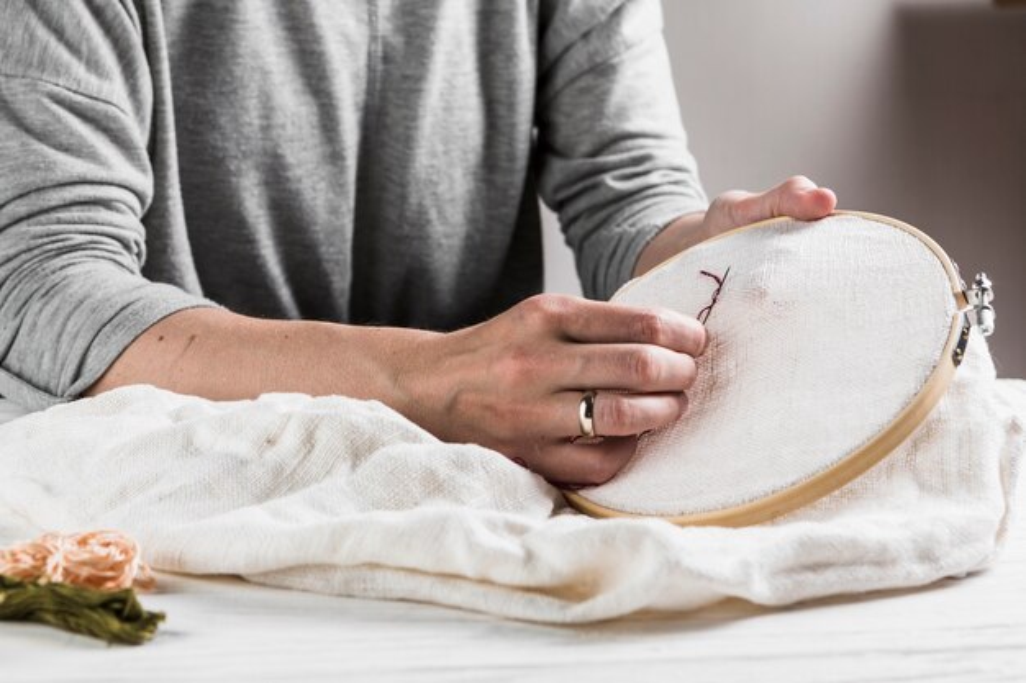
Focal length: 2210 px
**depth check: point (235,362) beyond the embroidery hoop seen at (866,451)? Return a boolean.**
True

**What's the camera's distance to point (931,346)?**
1023mm.

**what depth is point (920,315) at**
1041mm.

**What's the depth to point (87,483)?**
1045mm.

